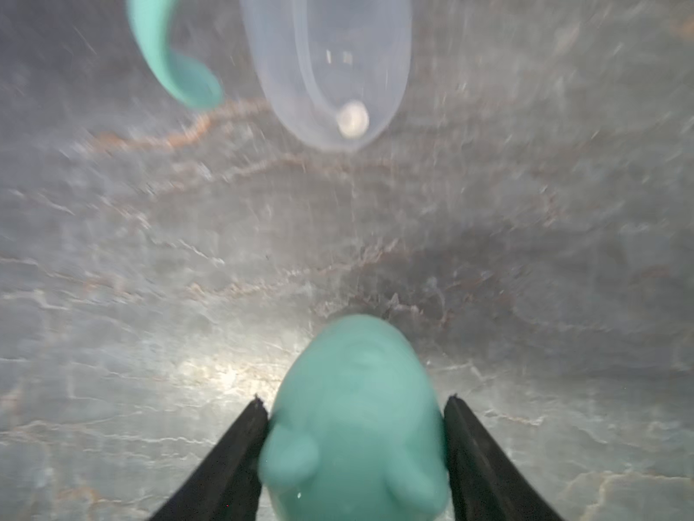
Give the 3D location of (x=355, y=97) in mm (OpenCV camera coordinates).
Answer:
(5, -98, 186)

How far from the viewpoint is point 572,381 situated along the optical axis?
0.581ft

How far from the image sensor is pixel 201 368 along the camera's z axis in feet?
0.61

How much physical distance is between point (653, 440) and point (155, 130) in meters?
0.36

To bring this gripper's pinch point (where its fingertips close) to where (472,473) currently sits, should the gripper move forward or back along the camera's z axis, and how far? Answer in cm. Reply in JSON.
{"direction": "back", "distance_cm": 2.6}

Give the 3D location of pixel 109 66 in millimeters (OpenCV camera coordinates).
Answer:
(-157, -119, 193)

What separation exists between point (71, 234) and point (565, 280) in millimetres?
315

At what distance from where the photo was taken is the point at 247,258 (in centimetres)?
18.6

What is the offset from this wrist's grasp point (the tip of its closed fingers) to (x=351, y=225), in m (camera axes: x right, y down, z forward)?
(0.000, -0.069, 0.088)

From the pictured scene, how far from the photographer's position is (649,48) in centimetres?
18.0

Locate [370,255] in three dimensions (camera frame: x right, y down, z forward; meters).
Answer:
(0.015, -0.003, 0.183)

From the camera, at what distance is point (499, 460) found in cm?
6.9

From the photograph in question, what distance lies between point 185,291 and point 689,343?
1.029 feet

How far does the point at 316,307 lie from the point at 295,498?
0.11 m

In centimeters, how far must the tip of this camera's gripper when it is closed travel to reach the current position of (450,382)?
10.6

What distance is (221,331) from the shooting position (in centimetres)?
18.5

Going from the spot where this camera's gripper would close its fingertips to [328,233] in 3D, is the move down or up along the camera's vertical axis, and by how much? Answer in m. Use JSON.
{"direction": "up", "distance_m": 0.065}

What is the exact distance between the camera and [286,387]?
0.10 m

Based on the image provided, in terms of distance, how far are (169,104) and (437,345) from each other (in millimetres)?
224

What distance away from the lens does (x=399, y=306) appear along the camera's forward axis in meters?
0.18

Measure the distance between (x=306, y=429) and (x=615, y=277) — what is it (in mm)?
205

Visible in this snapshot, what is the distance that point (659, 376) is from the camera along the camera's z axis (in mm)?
175
